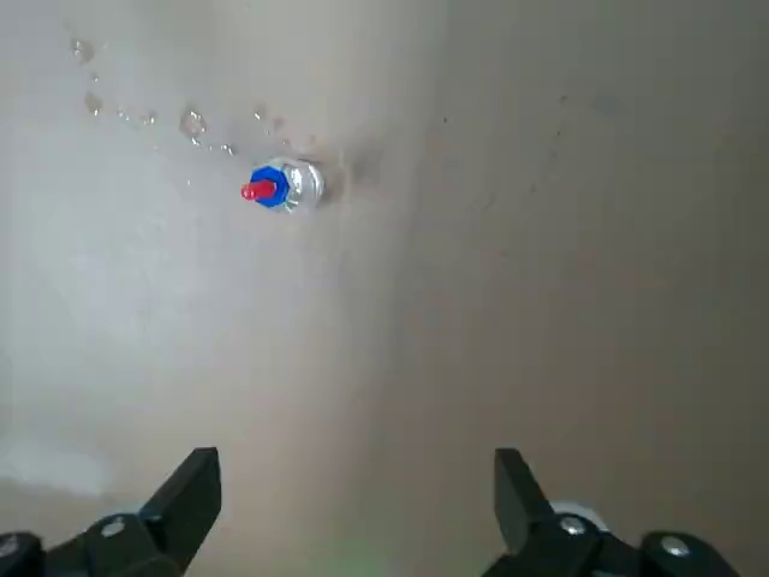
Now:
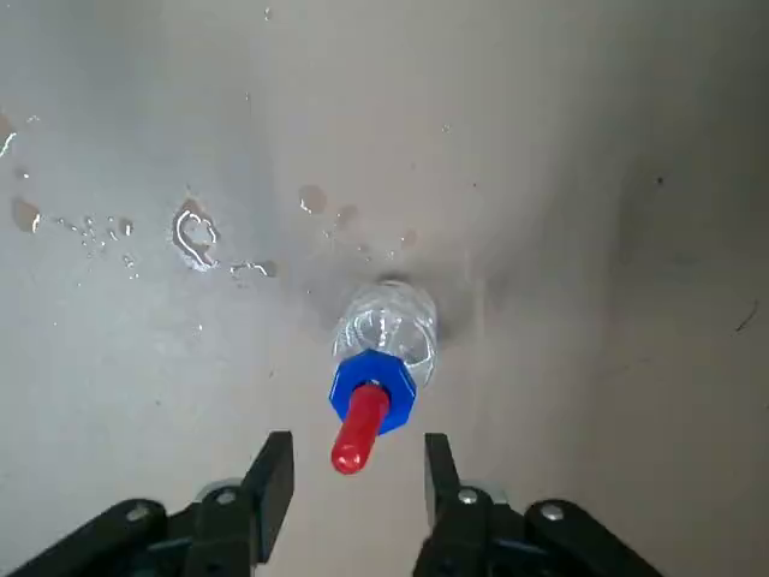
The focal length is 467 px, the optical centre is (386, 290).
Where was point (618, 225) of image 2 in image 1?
[423, 142]
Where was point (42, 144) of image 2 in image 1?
[110, 63]
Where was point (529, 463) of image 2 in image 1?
[371, 282]
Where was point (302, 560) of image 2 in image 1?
[234, 340]
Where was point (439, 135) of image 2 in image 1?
[331, 82]
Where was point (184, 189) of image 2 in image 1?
[189, 98]
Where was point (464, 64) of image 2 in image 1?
[347, 45]
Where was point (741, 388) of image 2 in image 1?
[488, 244]
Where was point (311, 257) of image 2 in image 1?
[257, 145]
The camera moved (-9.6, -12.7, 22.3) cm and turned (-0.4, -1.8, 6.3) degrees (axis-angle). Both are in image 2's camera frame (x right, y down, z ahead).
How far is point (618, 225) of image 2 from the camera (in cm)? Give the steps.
Match in image 1: (423, 142)
Lens distortion: small
With the camera's turn undone = (423, 142) rotated by (0.4, 1.8, -6.3) degrees = (421, 134)
Shift in x = 421 - 618 = -197 px
Pixels from centre = 421 - 386 = 35 px
Depth = (focal length * move right - pixels from centre * move ahead) / shift = (467 * (-9.6) - 35 * 22.3) / (-197) = (-4483.2 - 780.5) / (-197) = -5263.7 / (-197) = 26.7 cm
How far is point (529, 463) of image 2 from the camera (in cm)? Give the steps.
Match in image 1: (371, 282)
Lens distortion: small
With the camera's turn undone = (371, 282) rotated by (0.4, 1.8, -6.3) degrees = (385, 280)
Shift in y = 280 - 463 = -183 px
Pixels from centre = 280 - 290 = -10 px
Depth = (focal length * move down - pixels from centre * move ahead) / shift = (467 * (-12.7) - (-10) * 22.3) / (-183) = (-5930.9 - (-223)) / (-183) = -5707.9 / (-183) = 31.2 cm
